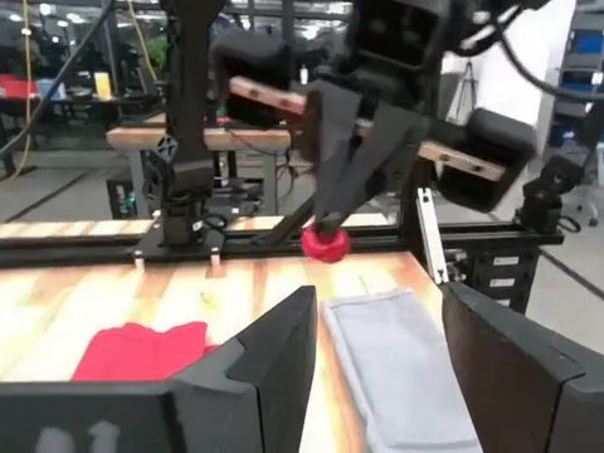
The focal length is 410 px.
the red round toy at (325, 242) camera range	21.0 centimetres.
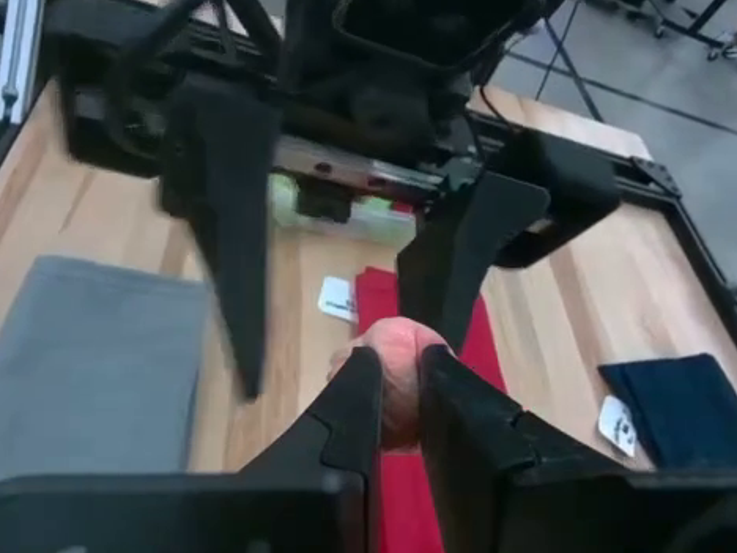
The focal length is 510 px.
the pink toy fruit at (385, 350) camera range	10.3 centimetres.
